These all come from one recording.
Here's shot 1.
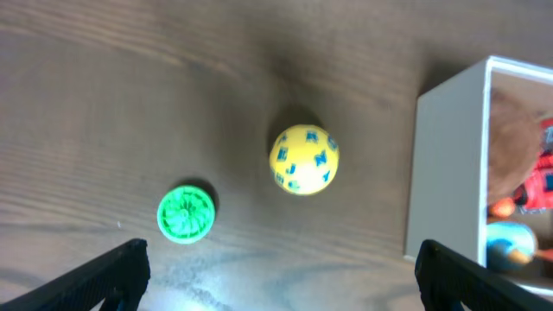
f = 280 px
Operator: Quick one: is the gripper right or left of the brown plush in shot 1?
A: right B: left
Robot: B: left
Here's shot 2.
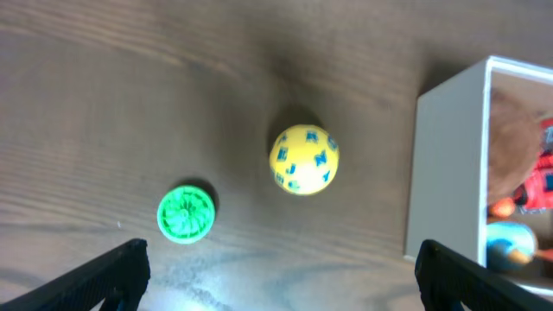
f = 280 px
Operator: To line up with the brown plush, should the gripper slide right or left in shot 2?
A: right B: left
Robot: A: right
